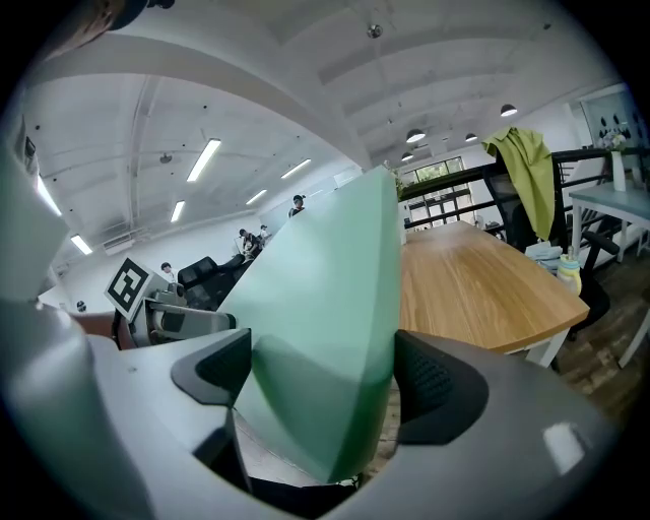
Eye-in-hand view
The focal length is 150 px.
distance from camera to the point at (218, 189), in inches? 168.3 inches.
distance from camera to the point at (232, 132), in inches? 96.4 inches.
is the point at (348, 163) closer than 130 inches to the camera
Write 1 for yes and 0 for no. 0
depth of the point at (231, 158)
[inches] 127.4 inches.
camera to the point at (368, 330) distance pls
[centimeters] 8.3 centimeters.
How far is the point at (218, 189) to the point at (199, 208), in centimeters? 116.9 centimeters.
